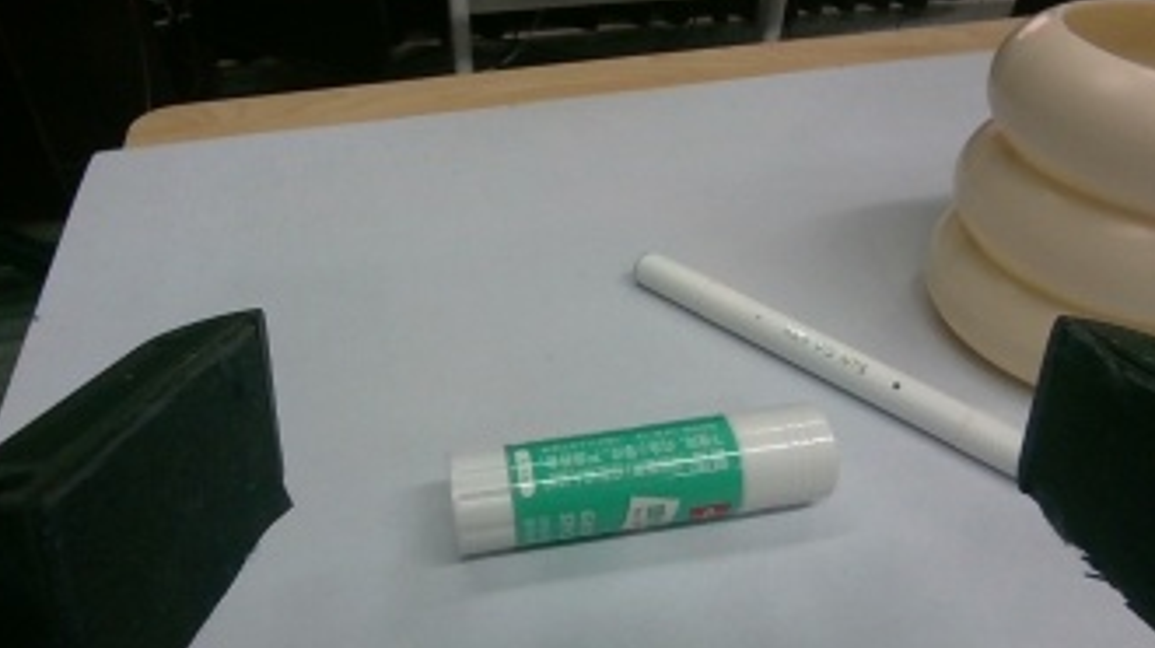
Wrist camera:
Can you tell me which is farther away, the white stick at 817,359 or the green glue stick at 642,474?
A) the white stick
B) the green glue stick
A
Does the width of the green glue stick at 642,474 exceed 1.1 centimeters?
A) No
B) Yes
B
What's the physical length of the green glue stick at 642,474?
A) 36.1 centimeters
B) 18.7 centimeters
C) 69.7 centimeters
D) 9.7 centimeters
D
From this vantage point, how far off is the cream ringed cup at 1142,176?
A) 37.8 centimeters
B) 18.8 centimeters
B
